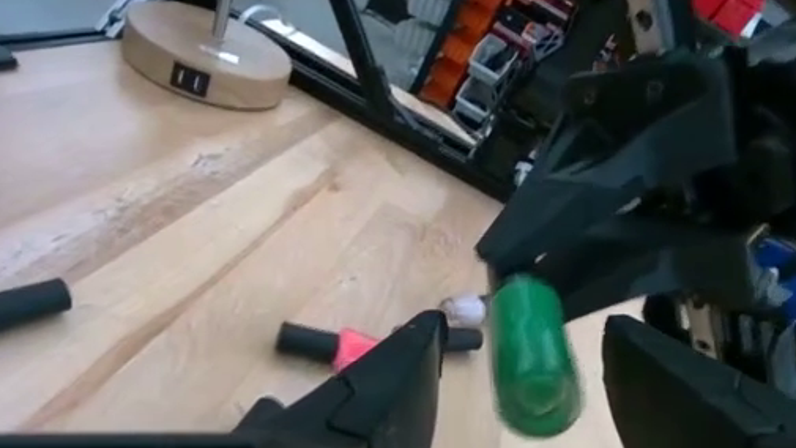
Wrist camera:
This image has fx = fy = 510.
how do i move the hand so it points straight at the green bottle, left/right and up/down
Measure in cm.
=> Right: 0.3 centimeters; down: 0.6 centimeters.
